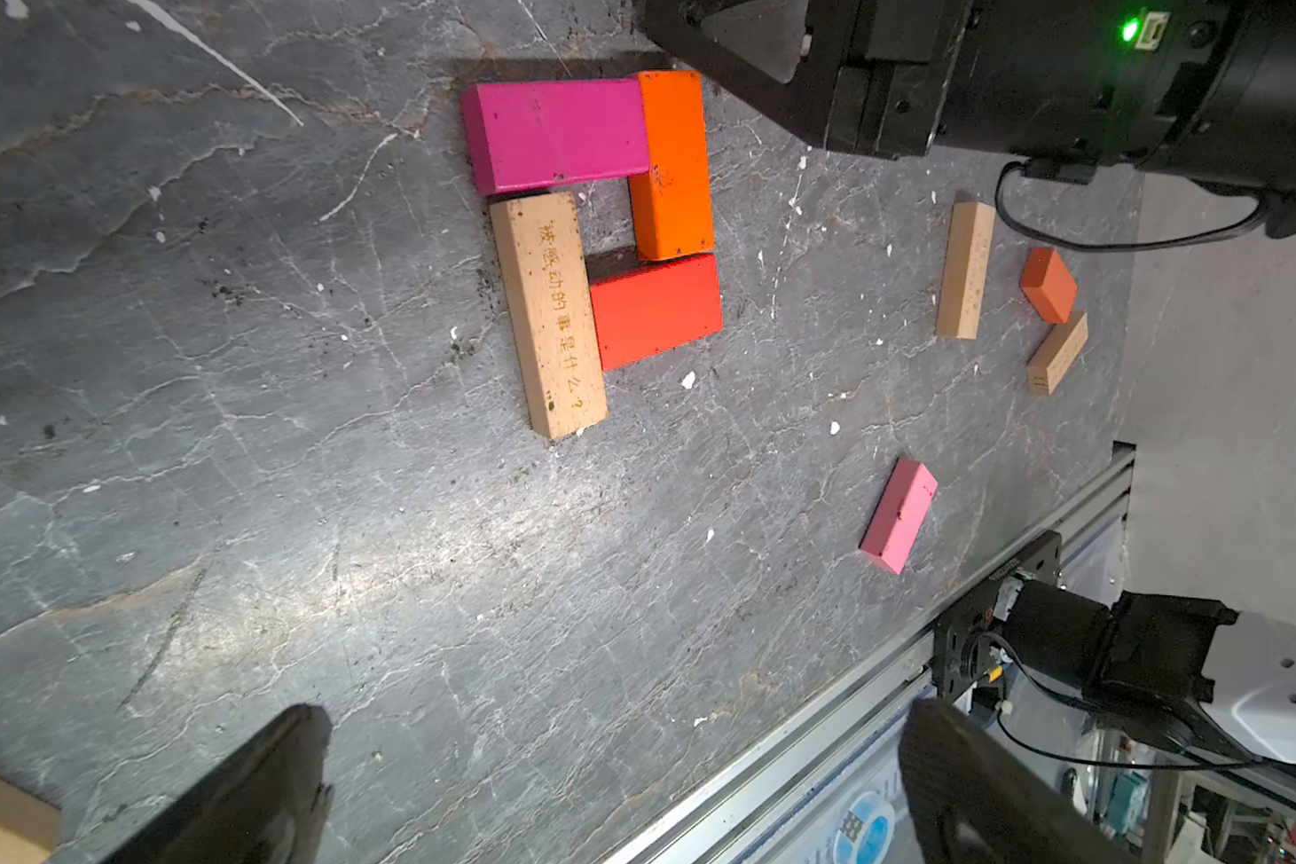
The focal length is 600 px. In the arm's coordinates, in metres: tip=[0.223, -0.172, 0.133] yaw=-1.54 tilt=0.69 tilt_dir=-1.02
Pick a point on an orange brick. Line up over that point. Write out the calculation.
Orange brick: at (671, 167)
Where the gripper would land: (400, 528)
Error right in the picture ≈ 0.098 m
Error up in the picture ≈ 0.114 m
Picture right, in the arm's axes = (cos(yaw), sin(yaw)) = (cos(-1.54), sin(-1.54)) = (0.031, -1.000)
Picture up, in the arm's axes = (-sin(yaw), cos(yaw)) = (1.000, 0.031)
Move = error right × picture right + error up × picture up = 0.098 × (0.031, -1.000) + 0.114 × (1.000, 0.031) = (0.117, -0.094) m
Target = tip + move = (0.223, -0.172) + (0.117, -0.094) = (0.340, -0.266) m
Length of the move = √(0.117² + (-0.094)²) = 0.150 m
Lined up already (within 0.02 m)? 0.150 ≥ 0.02, so no
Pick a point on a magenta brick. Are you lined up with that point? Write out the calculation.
Magenta brick: at (556, 136)
Where the gripper would land: (400, 528)
Error right in the picture ≈ 0.050 m
Error up in the picture ≈ 0.117 m
Picture right, in the arm's axes = (cos(yaw), sin(yaw)) = (cos(-1.54), sin(-1.54)) = (0.031, -1.000)
Picture up, in the arm's axes = (-sin(yaw), cos(yaw)) = (1.000, 0.031)
Move = error right × picture right + error up × picture up = 0.050 × (0.031, -1.000) + 0.117 × (1.000, 0.031) = (0.119, -0.046) m
Target = tip + move = (0.223, -0.172) + (0.119, -0.046) = (0.342, -0.218) m
Length of the move = √(0.119² + (-0.046)²) = 0.128 m
Lined up (within 0.02 m)? 0.128 ≥ 0.02, so no
